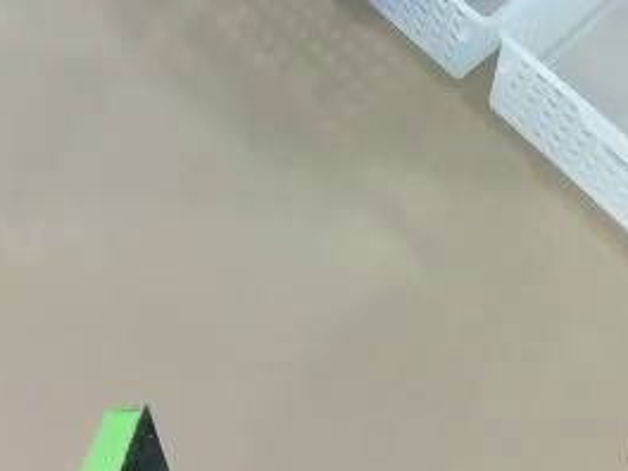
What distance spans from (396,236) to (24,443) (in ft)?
0.73

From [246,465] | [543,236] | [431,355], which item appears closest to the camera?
[246,465]

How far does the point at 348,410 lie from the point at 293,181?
0.13 meters

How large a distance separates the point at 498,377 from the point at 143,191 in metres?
0.21

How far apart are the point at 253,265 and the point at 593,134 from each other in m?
0.19

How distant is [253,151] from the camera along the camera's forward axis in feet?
1.58

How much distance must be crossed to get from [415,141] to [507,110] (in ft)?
0.19

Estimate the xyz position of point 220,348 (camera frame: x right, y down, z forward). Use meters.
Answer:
(-0.048, 0.058, 0.436)

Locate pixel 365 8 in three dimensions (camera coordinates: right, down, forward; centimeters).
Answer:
(3.2, -14.1, 52.4)

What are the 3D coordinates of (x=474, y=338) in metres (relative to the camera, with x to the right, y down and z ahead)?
(0.084, 0.055, 0.447)

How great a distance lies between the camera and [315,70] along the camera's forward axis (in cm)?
50.4

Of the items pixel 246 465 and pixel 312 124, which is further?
pixel 312 124

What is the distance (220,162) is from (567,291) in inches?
8.07

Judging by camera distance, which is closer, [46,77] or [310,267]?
[310,267]

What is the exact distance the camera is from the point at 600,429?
43.1 centimetres

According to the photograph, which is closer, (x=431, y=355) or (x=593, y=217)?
(x=431, y=355)

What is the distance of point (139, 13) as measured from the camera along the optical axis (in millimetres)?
512

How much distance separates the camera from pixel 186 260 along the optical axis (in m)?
0.45

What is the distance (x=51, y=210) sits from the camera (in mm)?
458

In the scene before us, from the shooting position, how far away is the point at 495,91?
18.97 inches

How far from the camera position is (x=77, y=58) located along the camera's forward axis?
0.50 metres

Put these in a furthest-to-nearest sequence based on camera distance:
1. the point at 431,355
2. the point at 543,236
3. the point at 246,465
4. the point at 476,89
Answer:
the point at 476,89
the point at 543,236
the point at 431,355
the point at 246,465

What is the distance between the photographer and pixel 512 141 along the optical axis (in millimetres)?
494
